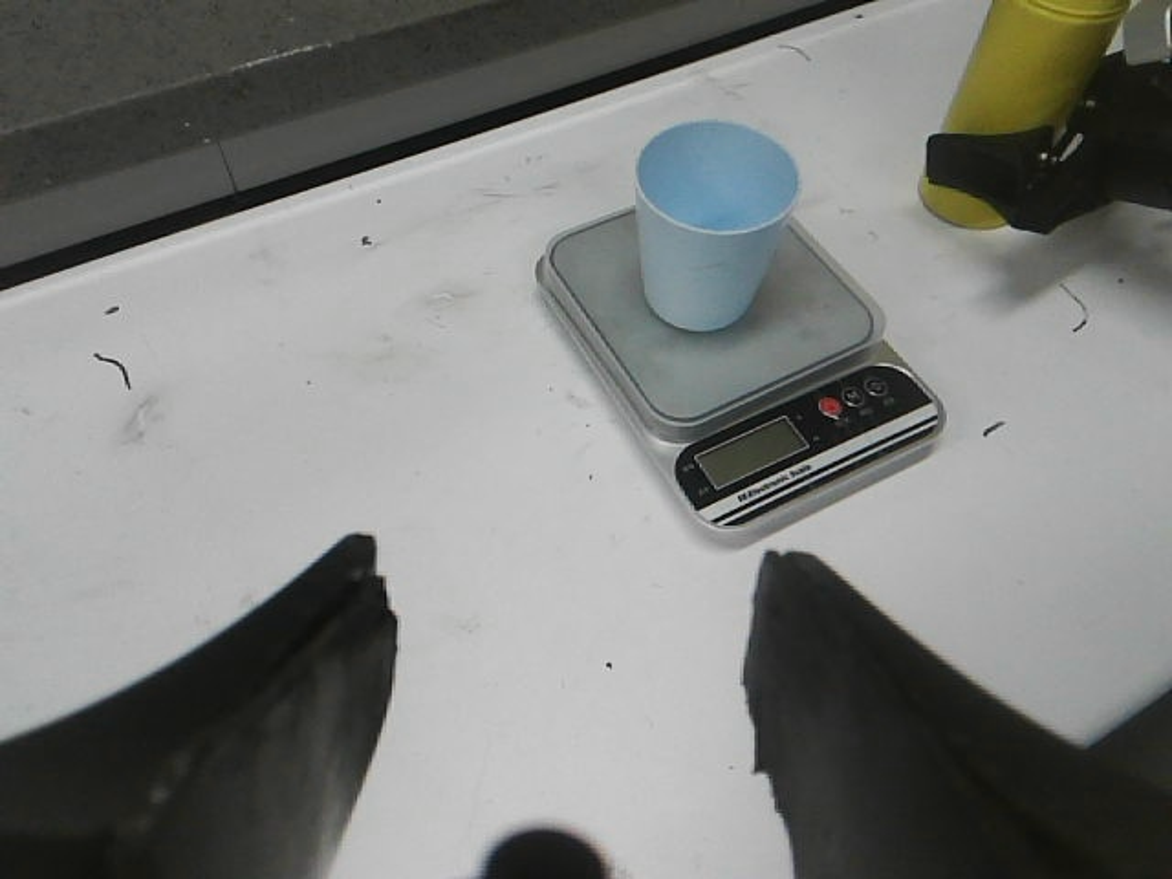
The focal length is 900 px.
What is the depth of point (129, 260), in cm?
53.8
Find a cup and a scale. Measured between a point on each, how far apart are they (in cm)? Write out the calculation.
Cup: at (715, 182), depth ~ 44.8 cm
Scale: at (782, 411), depth ~ 45.2 cm
Offset across the image ~ 11.9 cm
Depth offset = 45.2 - 44.8 = 0.4 cm
Total distance = sqrt(offset across the image**2 + depth offset**2) = sqrt(11.9**2 + 0.4**2) = 11.9 cm
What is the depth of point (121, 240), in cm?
54.6
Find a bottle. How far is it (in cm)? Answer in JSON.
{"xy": [1039, 50], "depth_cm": 44.7}
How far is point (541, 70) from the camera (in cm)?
60.7
